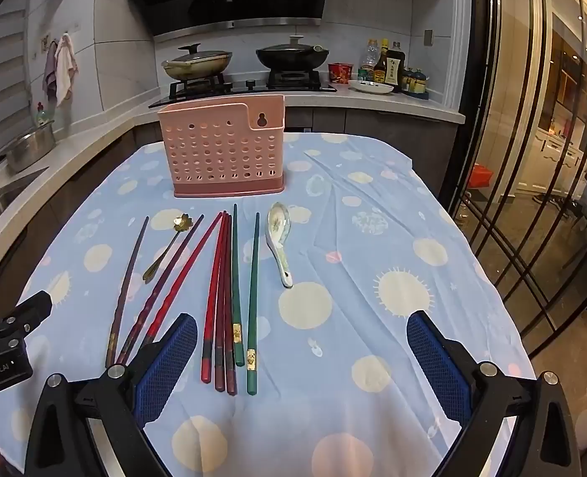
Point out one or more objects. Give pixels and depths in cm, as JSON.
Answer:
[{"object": "white ceramic spoon", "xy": [279, 243], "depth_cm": 30.7}]

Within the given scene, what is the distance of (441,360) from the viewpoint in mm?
75

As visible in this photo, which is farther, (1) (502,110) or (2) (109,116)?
(1) (502,110)

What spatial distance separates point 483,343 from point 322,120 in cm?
85.4

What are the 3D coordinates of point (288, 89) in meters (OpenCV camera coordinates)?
(-0.023, -0.566, 0.871)

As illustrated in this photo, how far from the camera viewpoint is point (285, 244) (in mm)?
310

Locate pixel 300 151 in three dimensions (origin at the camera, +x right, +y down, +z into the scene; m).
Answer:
(0.014, -0.181, 0.522)

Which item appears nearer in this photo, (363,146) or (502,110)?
(363,146)

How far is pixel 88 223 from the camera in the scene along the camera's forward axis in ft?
1.122

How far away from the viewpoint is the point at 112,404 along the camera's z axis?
0.048m

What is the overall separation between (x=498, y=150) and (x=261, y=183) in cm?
150.0

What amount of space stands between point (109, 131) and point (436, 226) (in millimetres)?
917

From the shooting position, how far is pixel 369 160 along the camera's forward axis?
51.0cm

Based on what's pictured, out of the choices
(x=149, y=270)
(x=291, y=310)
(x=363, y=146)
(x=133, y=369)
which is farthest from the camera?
(x=363, y=146)

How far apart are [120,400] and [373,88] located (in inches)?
44.15

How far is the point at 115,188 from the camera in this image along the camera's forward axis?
0.430 meters

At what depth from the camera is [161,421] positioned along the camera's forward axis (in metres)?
0.149

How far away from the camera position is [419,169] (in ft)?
3.304
